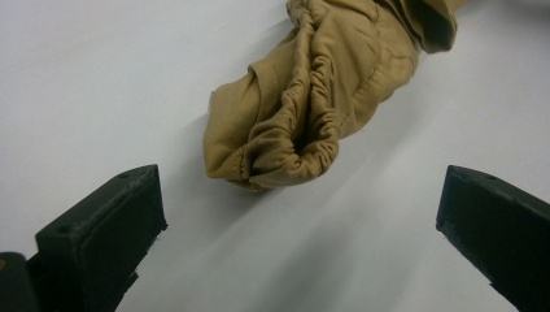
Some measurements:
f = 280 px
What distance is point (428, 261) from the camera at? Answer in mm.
approx. 135 mm
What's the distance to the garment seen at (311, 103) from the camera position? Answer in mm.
approx. 97 mm
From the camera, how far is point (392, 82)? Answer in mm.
approx. 121 mm
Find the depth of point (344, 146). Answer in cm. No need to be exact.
approx. 17 cm
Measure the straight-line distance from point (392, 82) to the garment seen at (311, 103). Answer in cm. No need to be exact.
approx. 5 cm
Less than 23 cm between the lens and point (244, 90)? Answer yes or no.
yes
